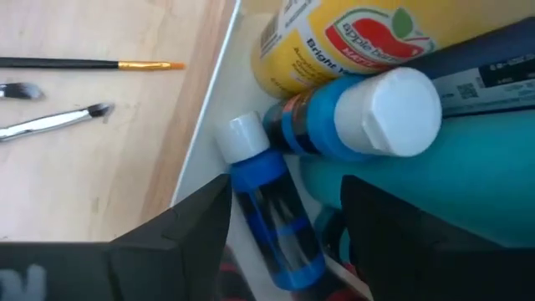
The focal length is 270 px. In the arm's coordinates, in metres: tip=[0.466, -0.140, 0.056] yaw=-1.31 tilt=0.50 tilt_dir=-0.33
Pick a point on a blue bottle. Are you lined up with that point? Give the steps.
Blue bottle: pixel (281, 228)
Spot straight below the gripper: (269, 191)
Error right in the image ≈ 0.007 m
Error up in the image ≈ -0.018 m
Image right, in the arm's axes = (cos(yaw), sin(yaw)) = (cos(-1.31), sin(-1.31)) = (0.258, -0.966)
Image up, in the arm's axes = (-sin(yaw), cos(yaw)) = (0.966, 0.258)
Move = error right × image right + error up × image up = 0.007 × (0.258, -0.966) + (-0.018) × (0.966, 0.258) = (-0.016, -0.011) m
Goal = tip + move = (0.466, -0.140) + (-0.016, -0.011) = (0.450, -0.151) m
Length of the move = √((-0.016)² + (-0.011)²) = 0.019 m
Lined up (within 0.02 m)? 0.019 < 0.02, so yes
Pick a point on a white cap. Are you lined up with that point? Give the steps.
White cap: pixel (389, 109)
Spot straight below the gripper: (269, 191)
Error right in the image ≈ 0.015 m
Error up in the image ≈ 0.030 m
Image right, in the arm's axes = (cos(yaw), sin(yaw)) = (cos(-1.31), sin(-1.31)) = (0.258, -0.966)
Image up, in the arm's axes = (-sin(yaw), cos(yaw)) = (0.966, 0.258)
Move = error right × image right + error up × image up = 0.015 × (0.258, -0.966) + 0.030 × (0.966, 0.258) = (0.033, -0.007) m
Goal = tip + move = (0.466, -0.140) + (0.033, -0.007) = (0.499, -0.147) m
Length of the move = √(0.033² + (-0.007)²) = 0.034 m
Lined up (within 0.02 m)? 0.034 ≥ 0.02, so no
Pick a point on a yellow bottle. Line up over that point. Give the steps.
Yellow bottle: pixel (329, 38)
Spot straight below the gripper: (269, 191)
Error right in the image ≈ 0.005 m
Error up in the image ≈ 0.057 m
Image right, in the arm's axes = (cos(yaw), sin(yaw)) = (cos(-1.31), sin(-1.31)) = (0.258, -0.966)
Image up, in the arm's axes = (-sin(yaw), cos(yaw)) = (0.966, 0.258)
Move = error right × image right + error up × image up = 0.005 × (0.258, -0.966) + 0.057 × (0.966, 0.258) = (0.056, 0.010) m
Goal = tip + move = (0.466, -0.140) + (0.056, 0.010) = (0.522, -0.130) m
Length of the move = √(0.056² + 0.010²) = 0.057 m
Lined up before moving (within 0.02 m)? 0.057 ≥ 0.02, so no
